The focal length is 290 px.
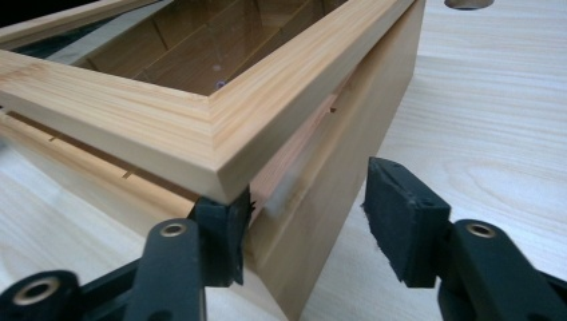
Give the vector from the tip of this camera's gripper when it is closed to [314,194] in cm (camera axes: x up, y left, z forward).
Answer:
(-0.5, -0.2, -1.1)

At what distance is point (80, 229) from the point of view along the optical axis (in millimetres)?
215

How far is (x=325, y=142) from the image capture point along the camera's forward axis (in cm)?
10.9

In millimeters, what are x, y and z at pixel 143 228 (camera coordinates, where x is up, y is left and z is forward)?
(-39, 80, 167)

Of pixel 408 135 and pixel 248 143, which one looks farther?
pixel 408 135

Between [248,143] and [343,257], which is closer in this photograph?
[248,143]

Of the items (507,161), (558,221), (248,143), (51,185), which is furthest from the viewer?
(51,185)

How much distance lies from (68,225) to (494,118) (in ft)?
1.082

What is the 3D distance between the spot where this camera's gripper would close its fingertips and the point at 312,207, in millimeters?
14

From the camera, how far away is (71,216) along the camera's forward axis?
0.225 m

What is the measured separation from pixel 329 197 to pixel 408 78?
169 millimetres

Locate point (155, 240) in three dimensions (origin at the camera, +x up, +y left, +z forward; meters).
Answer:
(-0.017, 0.027, 0.062)

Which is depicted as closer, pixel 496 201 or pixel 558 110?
pixel 496 201

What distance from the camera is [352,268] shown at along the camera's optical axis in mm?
161

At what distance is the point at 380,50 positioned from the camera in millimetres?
163

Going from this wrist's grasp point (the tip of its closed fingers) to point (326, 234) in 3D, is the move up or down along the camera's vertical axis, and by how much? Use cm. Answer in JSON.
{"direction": "down", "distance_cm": 3.1}

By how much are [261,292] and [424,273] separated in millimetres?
53

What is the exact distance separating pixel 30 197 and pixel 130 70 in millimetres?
139

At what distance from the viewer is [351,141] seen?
135mm

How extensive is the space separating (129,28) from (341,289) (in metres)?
0.261

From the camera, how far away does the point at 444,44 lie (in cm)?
28.8

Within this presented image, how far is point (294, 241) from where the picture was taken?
0.097m

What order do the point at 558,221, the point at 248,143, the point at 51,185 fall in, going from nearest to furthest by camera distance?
the point at 248,143 → the point at 558,221 → the point at 51,185

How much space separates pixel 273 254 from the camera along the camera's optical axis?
85 millimetres

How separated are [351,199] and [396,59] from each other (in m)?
0.093

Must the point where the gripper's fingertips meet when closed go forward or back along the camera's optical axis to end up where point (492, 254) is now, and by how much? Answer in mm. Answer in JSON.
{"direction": "back", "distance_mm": 55}

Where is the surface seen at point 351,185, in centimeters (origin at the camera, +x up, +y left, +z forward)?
(-1.4, -3.9, 16.7)
